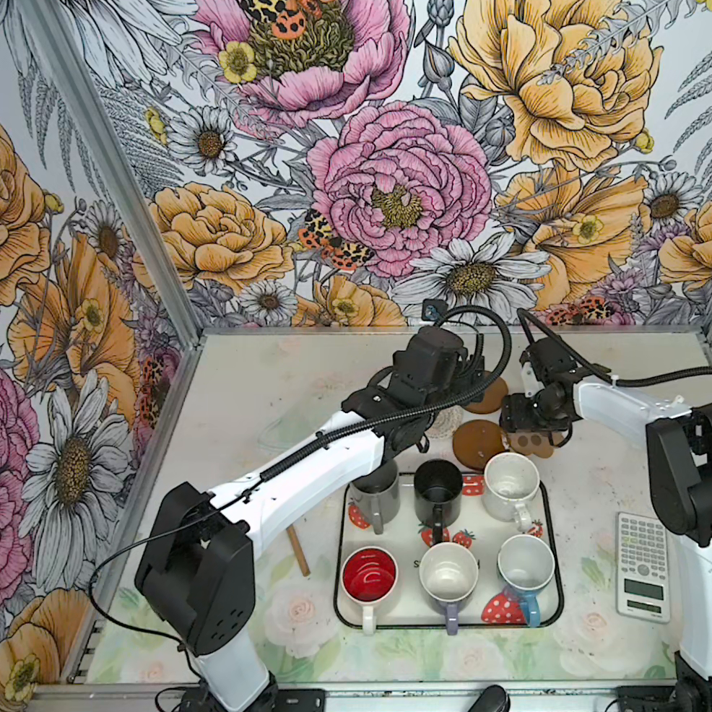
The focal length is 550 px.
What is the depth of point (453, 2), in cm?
81.0
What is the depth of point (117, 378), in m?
0.99
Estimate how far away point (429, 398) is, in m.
0.66
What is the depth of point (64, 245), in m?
0.85
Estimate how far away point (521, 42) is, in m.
0.85
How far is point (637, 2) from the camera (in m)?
0.81
